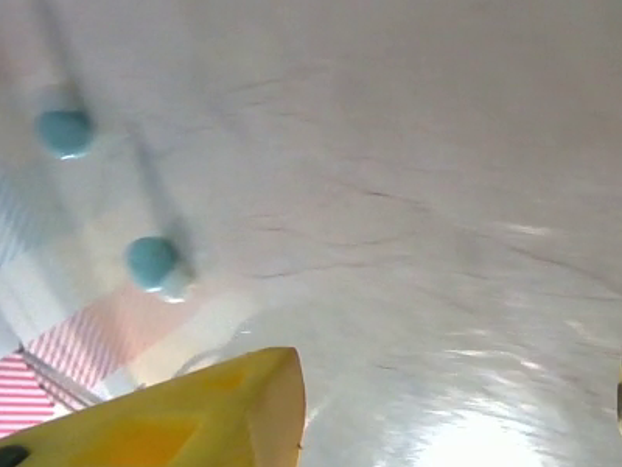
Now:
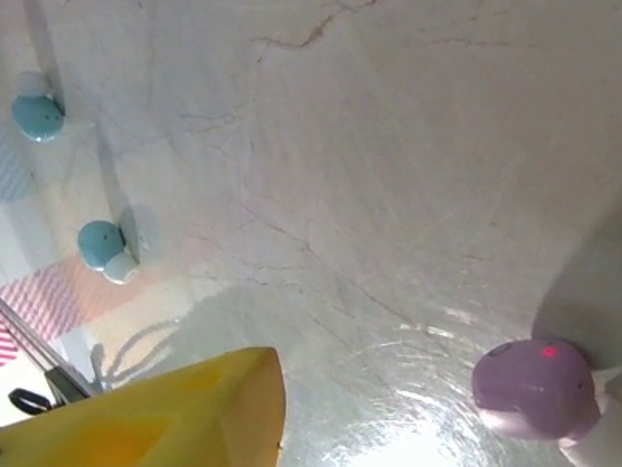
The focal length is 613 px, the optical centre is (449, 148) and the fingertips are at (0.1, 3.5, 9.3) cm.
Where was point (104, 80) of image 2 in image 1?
[140, 71]
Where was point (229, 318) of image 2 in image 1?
[312, 316]
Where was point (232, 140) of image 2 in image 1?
[311, 100]
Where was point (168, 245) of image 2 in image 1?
[231, 246]
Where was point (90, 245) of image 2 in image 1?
[142, 264]
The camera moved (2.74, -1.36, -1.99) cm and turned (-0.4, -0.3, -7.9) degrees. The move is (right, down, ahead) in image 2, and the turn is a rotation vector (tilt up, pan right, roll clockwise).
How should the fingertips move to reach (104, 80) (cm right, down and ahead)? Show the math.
Same point in image 1: (140, 71)
Lens distortion: small
Corrected for the turn = (140, 71) rotated by (0.4, 0.3, 7.9) degrees = (157, 25)
Disparity in y = 25 - 80 = -55 px
Pixels from centre = 25 - 148 = -123 px
Depth = (focal length · move down - pixels from centre · move ahead) / disparity = (613 · (-1.36) - (-123) · (-1.99)) / (-55) = (-833.68 - 244.77) / (-55) = -1078.45 / (-55) = 19.6 cm
Right of the camera = (x - centre x) · depth / focal length = (104 - 449) · 19.6 / 613 = -11.0 cm
Down from the camera = (y - centre y) · depth / focal length = (80 - 148) · 19.6 / 613 = -2.2 cm
From the fingertips = (right, down, depth) - fingertips = (-11.0, -2.2, 19.6) - (0.1, 3.5, 9.3) = (-11.1, -5.7, 10.3) cm
Between the fingers? no
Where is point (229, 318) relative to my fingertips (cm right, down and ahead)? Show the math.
Same point in image 1: (312, 316)
Lens distortion: small
Corrected for the turn = (312, 316) rotated by (0.4, 0.3, 7.9) degrees = (294, 291)
Disparity in x = 294 - 229 = 65 px
Pixels from centre = 294 - 449 = -155 px
Depth = (focal length · move right - pixels from centre · move ahead) / disparity = (613 · 2.74 - (-155) · (-1.99)) / 65 = (1679.62 - 308.45) / 65 = 1371.17 / 65 = 21.1 cm
Right of the camera = (x - centre x) · depth / focal length = (229 - 449) · 21.1 / 613 = -7.6 cm
Down from the camera = (y - centre y) · depth / focal length = (318 - 148) · 21.1 / 613 = 5.9 cm
From the fingertips = (right, down, depth) - fingertips = (-7.6, 5.9, 21.1) - (0.1, 3.5, 9.3) = (-7.7, 2.4, 11.8) cm
Between the fingers? no
